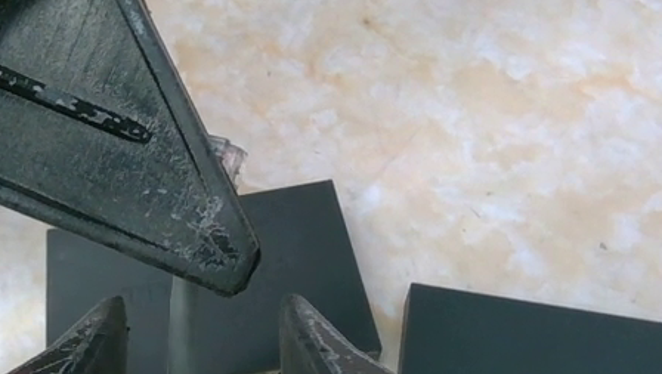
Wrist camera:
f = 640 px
Say how far the surface at [494, 201] is from the surface at [107, 82]. Answer: 29.2 cm.
At what distance from the camera does the surface at [33, 76] appear? Answer: 12.1 cm.
What's the depth to the surface at [380, 352]? Answer: 30.1 cm.
How far into the scene is the surface at [494, 201], counting from the camera? Answer: 38.1 cm.
